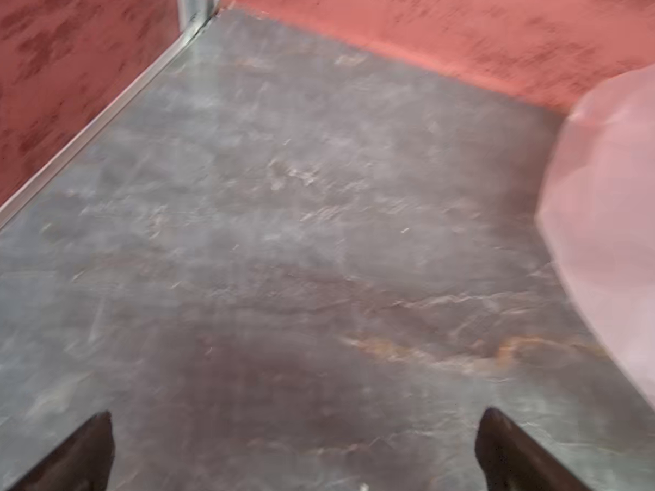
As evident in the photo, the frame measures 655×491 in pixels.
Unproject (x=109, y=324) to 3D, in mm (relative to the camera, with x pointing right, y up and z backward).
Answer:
(-117, -39, -188)

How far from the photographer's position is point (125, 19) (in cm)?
32.2

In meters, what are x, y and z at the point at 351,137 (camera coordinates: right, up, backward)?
(0.019, 0.086, -0.311)

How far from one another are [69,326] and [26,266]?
0.05 metres

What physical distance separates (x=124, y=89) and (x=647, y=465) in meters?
0.47

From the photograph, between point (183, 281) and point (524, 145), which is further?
point (524, 145)

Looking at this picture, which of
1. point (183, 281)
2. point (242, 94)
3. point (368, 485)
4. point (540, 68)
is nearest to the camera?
point (368, 485)

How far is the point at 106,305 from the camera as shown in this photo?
0.632 ft

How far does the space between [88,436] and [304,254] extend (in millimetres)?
165

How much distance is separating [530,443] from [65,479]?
9.7 centimetres

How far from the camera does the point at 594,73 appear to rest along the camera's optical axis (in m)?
0.39

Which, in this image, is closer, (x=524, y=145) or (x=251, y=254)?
(x=251, y=254)

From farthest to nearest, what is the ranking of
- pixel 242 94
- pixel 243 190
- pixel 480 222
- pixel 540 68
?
pixel 540 68 > pixel 242 94 > pixel 480 222 > pixel 243 190

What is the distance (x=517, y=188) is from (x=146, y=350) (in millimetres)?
298

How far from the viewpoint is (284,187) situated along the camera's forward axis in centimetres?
26.5

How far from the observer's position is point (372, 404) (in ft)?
0.65

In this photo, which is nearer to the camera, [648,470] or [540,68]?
[648,470]

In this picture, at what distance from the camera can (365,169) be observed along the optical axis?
293 millimetres

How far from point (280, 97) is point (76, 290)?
218mm

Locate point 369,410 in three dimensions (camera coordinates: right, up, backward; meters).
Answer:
(0.020, -0.078, -0.196)

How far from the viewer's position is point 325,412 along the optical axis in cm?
19.0

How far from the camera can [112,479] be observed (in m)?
0.16

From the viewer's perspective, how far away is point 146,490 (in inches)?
6.19
